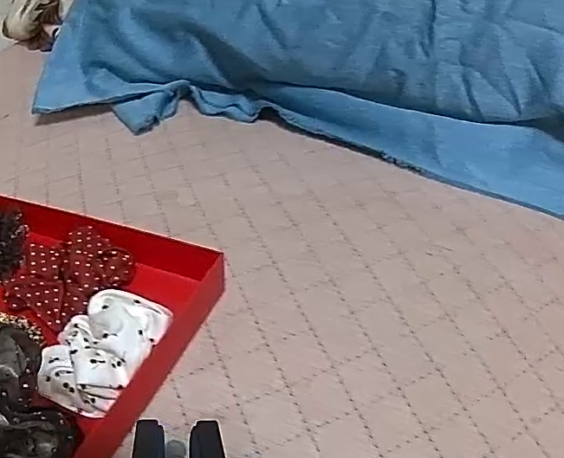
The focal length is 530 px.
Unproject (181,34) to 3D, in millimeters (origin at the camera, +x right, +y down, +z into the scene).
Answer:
(-112, -240, 612)

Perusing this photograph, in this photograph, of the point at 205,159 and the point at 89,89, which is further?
the point at 89,89

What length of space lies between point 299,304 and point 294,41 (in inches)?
12.62

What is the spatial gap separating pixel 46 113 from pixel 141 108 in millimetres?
146

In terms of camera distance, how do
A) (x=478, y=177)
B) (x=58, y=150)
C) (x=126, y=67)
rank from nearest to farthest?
1. (x=478, y=177)
2. (x=58, y=150)
3. (x=126, y=67)

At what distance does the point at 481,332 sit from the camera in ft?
1.192

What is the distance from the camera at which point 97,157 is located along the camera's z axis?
545mm

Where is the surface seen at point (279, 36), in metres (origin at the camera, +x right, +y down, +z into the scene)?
(0.004, -0.215, 0.571)

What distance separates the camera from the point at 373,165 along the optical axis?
1.765ft

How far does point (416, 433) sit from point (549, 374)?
4.63 inches

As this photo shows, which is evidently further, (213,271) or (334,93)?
(334,93)

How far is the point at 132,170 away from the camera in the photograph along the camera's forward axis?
522mm

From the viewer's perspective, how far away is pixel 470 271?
41.4 centimetres

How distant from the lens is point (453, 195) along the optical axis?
1.639 ft

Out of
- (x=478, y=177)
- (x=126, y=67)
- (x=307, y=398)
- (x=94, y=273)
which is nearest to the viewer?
(x=307, y=398)

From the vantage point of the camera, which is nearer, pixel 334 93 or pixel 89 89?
pixel 334 93

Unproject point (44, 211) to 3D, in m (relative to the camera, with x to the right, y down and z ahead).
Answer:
(-0.195, -0.018, 0.411)

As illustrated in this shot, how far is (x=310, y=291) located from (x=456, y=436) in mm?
151

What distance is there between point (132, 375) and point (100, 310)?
4.5 centimetres

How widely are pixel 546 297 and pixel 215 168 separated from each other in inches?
13.01

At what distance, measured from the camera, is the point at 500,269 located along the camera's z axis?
41.6 cm

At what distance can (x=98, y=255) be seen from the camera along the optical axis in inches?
14.53

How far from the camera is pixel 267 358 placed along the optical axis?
33.9 centimetres
